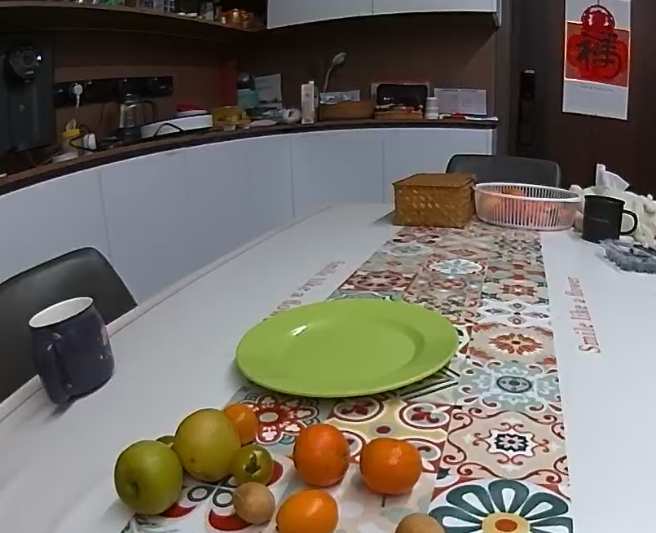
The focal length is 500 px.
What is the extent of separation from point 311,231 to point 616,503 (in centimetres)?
90.6

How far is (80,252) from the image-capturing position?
744mm

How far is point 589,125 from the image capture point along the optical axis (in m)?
2.231

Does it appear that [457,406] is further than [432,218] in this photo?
No

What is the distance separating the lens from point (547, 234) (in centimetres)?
101.7

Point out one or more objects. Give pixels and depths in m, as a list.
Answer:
- dark blue mug (71, 347): 0.465 m
- small orange kumquat (305, 516): 0.257 m
- green apple (148, 476): 0.288 m
- yellow-green pear (207, 443): 0.318 m
- green plate (345, 345): 0.519 m

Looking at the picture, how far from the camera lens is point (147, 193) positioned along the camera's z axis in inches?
56.84

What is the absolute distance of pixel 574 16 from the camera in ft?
6.942

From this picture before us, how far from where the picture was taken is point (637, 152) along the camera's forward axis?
216.7 cm

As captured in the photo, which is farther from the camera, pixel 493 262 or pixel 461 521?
pixel 493 262

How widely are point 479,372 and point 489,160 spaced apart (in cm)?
123.7

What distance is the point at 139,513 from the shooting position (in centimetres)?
30.3

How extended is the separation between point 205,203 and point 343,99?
104.7 centimetres

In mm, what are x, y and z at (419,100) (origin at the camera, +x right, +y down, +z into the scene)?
(389, -799, 2274)

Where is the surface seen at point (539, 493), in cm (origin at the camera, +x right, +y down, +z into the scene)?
(13.7, 14.5, 28.1)

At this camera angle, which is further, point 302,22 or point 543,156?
point 543,156

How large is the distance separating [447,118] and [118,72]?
1.408m

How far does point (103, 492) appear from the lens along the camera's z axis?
32.9 centimetres
